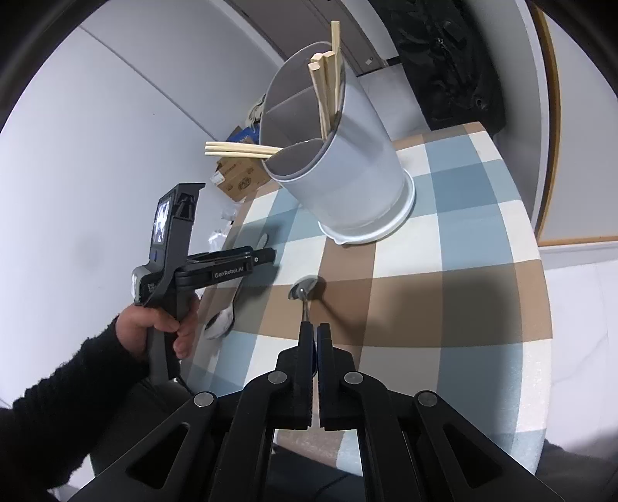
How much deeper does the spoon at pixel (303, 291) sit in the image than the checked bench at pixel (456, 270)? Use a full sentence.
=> The front-to-back separation from the checked bench at pixel (456, 270) back to the spoon at pixel (303, 291) is 76 millimetres.
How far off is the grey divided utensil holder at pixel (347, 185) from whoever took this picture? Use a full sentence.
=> From the lens, the grey divided utensil holder at pixel (347, 185) is about 175 millimetres away.
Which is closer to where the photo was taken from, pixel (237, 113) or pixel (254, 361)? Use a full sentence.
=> From the camera's viewpoint, the closer of pixel (237, 113) and pixel (254, 361) is pixel (254, 361).
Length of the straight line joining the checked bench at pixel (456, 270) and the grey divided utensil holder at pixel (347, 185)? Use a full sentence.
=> Taking depth into account, the checked bench at pixel (456, 270) and the grey divided utensil holder at pixel (347, 185) are 109 millimetres apart.
